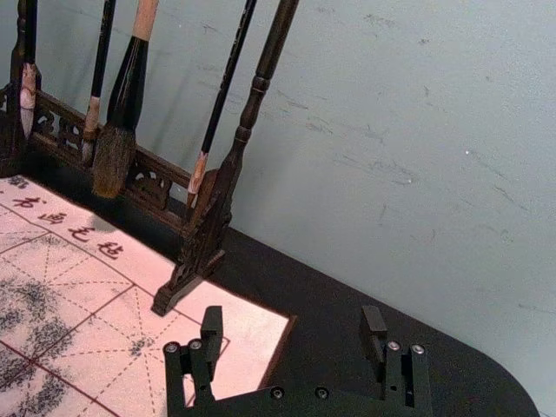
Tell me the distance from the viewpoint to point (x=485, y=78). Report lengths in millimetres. 323 mm, roughly.
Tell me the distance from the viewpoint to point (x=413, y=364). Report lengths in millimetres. 129 mm, roughly.
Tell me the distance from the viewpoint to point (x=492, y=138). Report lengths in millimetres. 337 mm, roughly.
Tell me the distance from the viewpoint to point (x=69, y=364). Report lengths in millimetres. 227 mm, roughly.
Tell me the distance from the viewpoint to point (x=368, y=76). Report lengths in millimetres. 351 mm, roughly.
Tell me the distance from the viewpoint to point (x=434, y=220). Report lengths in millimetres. 378 mm, roughly.
